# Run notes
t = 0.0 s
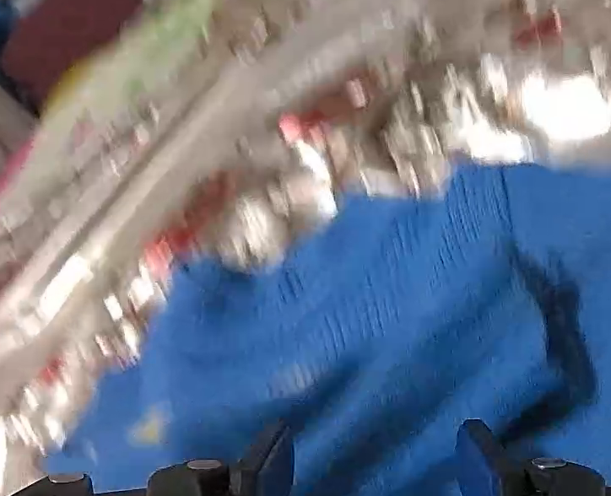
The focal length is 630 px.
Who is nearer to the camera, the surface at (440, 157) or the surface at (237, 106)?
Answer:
the surface at (440, 157)
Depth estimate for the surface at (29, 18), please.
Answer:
around 215.2 centimetres
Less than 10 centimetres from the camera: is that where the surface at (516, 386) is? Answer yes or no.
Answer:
no
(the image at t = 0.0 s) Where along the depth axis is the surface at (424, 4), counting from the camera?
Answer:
around 41.8 centimetres
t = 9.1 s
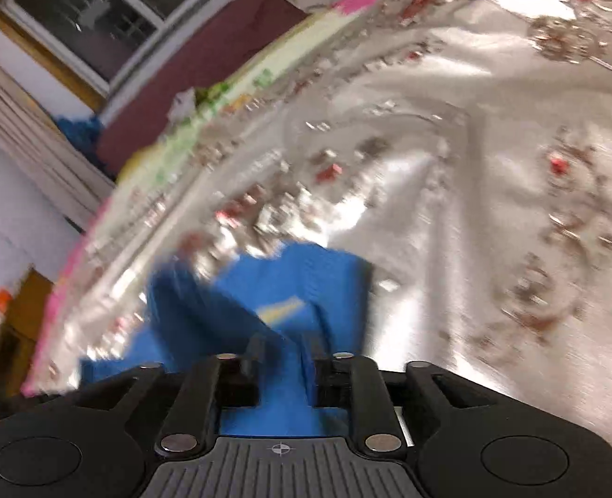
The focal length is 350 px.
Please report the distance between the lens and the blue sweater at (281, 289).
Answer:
around 30.9 centimetres
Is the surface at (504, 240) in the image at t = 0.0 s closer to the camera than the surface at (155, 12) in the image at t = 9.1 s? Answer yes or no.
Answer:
yes
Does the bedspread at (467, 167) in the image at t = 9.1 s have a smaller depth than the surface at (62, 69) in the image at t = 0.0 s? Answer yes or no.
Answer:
yes
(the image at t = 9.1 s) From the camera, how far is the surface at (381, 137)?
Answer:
around 35.4 centimetres
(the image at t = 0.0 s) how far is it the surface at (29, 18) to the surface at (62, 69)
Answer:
around 26.4 centimetres
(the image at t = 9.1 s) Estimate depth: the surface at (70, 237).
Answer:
around 221.1 centimetres
